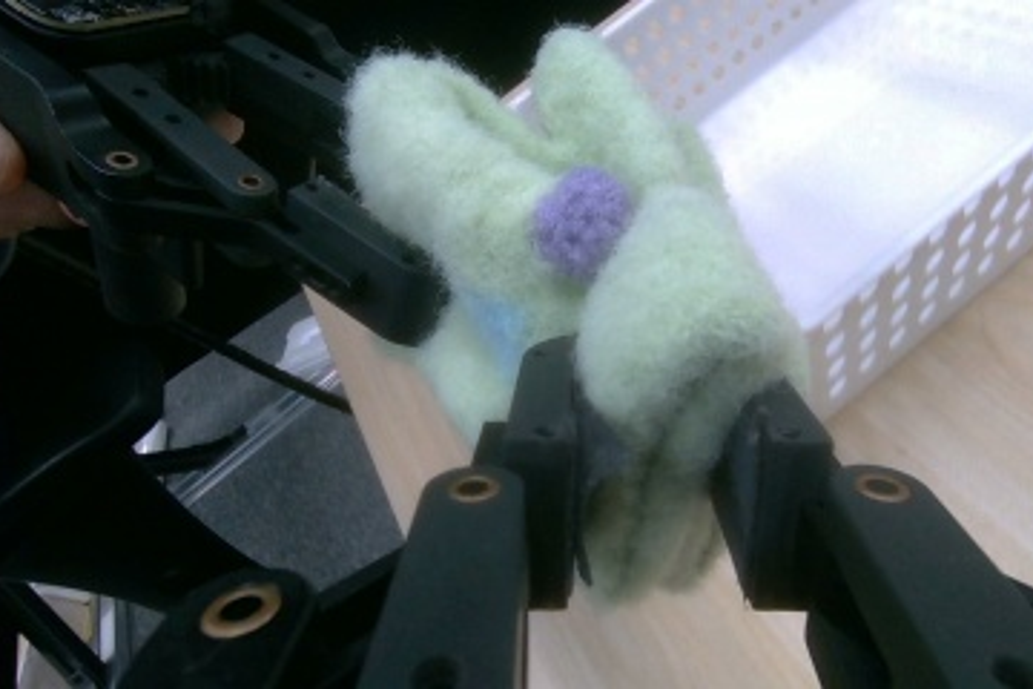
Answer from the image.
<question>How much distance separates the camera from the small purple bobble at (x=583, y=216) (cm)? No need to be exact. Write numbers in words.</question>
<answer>Nine centimetres.</answer>
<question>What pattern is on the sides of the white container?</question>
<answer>Rows of small holes</answer>
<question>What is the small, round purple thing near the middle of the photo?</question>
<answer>A fuzzy bobble, like a pom-pom</answer>
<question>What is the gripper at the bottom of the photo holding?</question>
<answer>It is holding a soft, fuzzy, pale green item.</answer>
